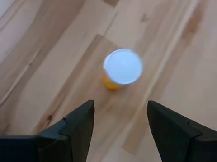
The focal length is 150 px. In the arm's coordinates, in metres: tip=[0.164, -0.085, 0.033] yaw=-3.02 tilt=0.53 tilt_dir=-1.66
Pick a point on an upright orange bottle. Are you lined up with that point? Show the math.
Upright orange bottle: at (120, 69)
Going straight down, the gripper lands at: (113, 107)
Error right in the picture ~ -0.003 m
Error up in the picture ~ 0.029 m
Picture right, in the arm's axes = (cos(yaw), sin(yaw)) = (cos(-3.02), sin(-3.02)) = (-0.993, -0.121)
Picture up, in the arm's axes = (-sin(yaw), cos(yaw)) = (0.121, -0.993)
Move = error right * picture right + error up * picture up = -0.003 * (-0.993, -0.121) + 0.029 * (0.121, -0.993) = (0.006, -0.028) m
Goal = tip + move = (0.164, -0.085) + (0.006, -0.028) = (0.170, -0.113) m
Distance to move = sqrt(0.006**2 + (-0.028)**2) = 0.029 m
Lined up (within 0.02 m)? 0.029 >= 0.02, so no
